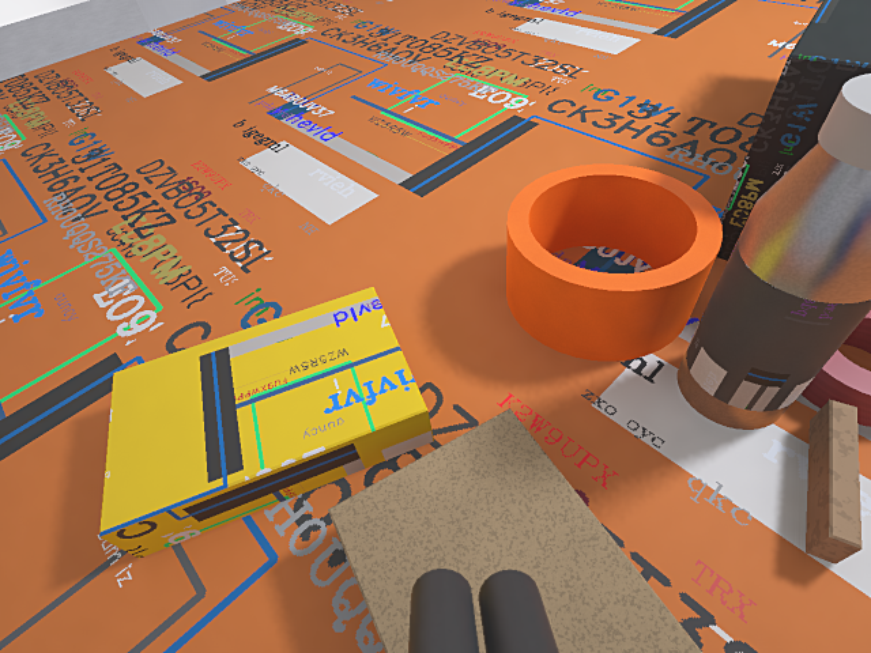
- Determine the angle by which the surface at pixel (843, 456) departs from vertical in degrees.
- 90°
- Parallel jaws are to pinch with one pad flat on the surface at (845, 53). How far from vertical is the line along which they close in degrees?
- 0°
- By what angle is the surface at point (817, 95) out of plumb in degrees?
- 0°
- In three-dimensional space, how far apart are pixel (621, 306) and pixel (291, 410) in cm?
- 14.5cm
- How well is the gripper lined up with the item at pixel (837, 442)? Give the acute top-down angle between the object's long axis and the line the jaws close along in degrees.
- 63°
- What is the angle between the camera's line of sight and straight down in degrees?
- 41°
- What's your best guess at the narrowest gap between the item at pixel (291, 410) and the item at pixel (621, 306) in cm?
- 6.5cm
